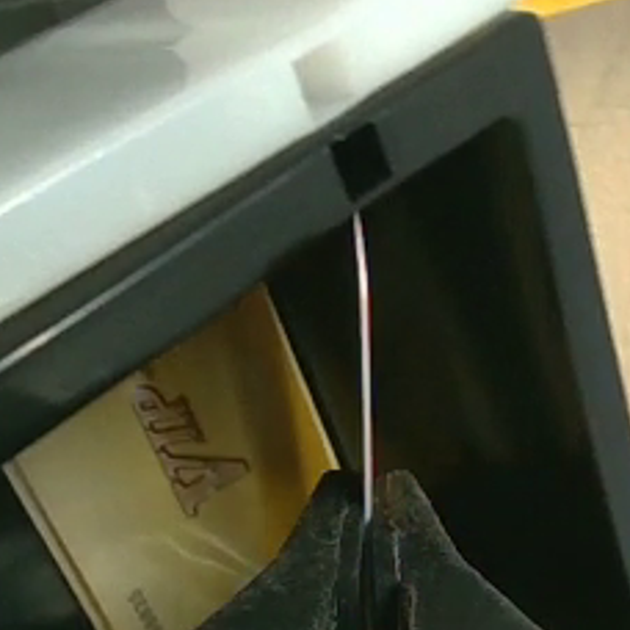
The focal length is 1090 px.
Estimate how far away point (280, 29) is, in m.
0.115
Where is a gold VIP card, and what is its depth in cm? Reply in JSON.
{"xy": [175, 484], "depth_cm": 19.5}
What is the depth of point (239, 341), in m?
0.197
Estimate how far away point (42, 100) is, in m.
0.120
